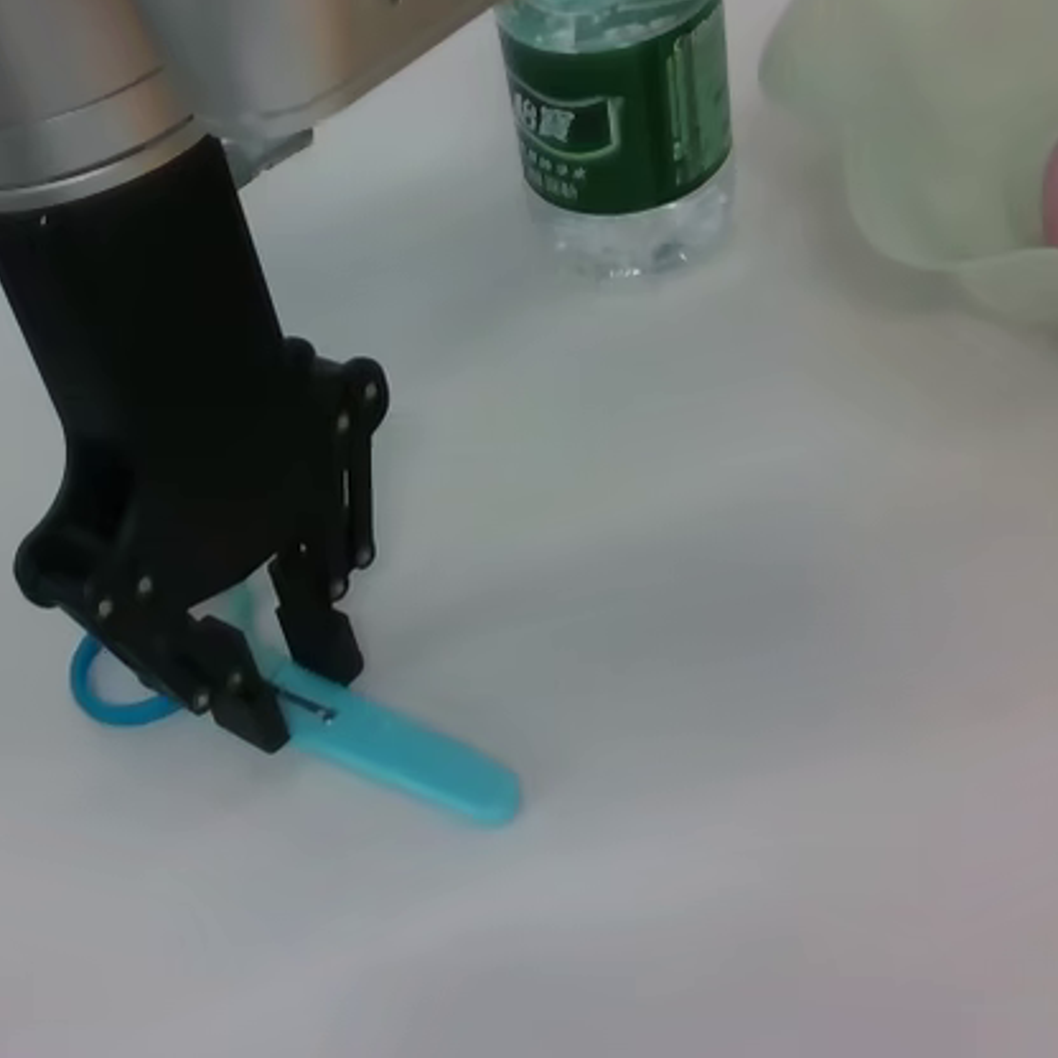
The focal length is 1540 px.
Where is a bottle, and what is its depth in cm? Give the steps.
Location: (619, 34)
Opposite edges: (507, 65), (725, 53)
Apparent size = √((725 − 507)² + (65 − 53)²) = 218 px
Real size ≈ 5.6 cm
Depth = focal length × real size / apparent size = 1540 × 5.6 / 218 = 39.6 cm
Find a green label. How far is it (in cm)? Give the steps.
Location: (624, 128)
Opposite edges: (519, 132), (727, 93)
Apparent size = √((727 − 519)² + (132 − 93)²) = 212 px
Real size ≈ 5.5 cm
Depth = focal length × real size / apparent size = 1540 × 5.5 / 212 = 40.0 cm
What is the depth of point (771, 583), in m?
0.368
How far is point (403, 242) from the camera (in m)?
0.485
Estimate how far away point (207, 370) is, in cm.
28.7
